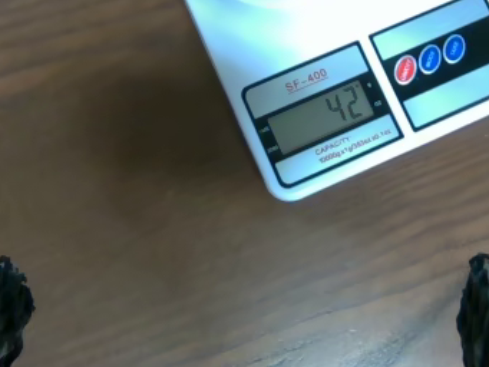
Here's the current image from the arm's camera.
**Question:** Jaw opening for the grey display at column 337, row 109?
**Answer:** 1.9 cm

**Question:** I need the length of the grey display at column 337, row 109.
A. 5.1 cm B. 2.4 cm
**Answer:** A.

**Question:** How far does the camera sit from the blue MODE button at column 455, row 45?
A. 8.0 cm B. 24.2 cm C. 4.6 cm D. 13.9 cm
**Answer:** B.

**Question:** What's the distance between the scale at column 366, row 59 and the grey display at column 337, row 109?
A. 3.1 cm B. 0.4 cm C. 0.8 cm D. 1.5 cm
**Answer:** A.

